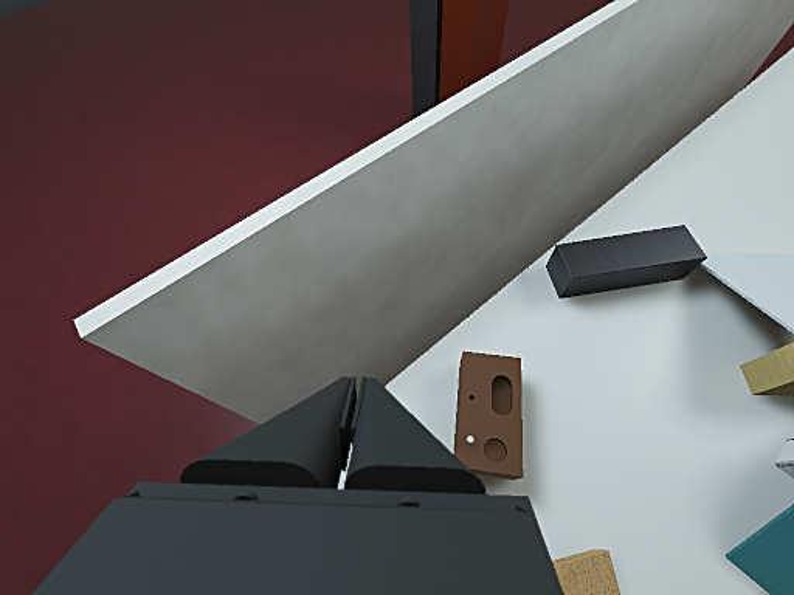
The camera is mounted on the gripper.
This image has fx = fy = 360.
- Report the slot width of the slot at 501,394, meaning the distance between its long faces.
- approx. 2.0 cm
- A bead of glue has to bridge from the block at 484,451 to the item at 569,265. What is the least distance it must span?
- approx. 11.6 cm
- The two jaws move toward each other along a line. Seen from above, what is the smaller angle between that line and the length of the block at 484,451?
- approx. 83 degrees
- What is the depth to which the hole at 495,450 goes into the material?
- approx. 0.7 cm
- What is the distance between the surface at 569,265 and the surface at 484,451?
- approx. 23.4 cm
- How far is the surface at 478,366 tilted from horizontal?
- approx. 0 degrees
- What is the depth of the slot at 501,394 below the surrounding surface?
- approx. 1.3 cm
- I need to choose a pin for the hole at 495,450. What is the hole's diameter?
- approx. 2.2 cm
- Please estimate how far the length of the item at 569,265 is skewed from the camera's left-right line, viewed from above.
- approx. 8 degrees
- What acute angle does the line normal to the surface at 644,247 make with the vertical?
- approx. 0 degrees
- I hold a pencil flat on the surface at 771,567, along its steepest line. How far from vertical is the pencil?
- approx. 51 degrees
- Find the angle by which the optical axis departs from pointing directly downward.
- approx. 30 degrees
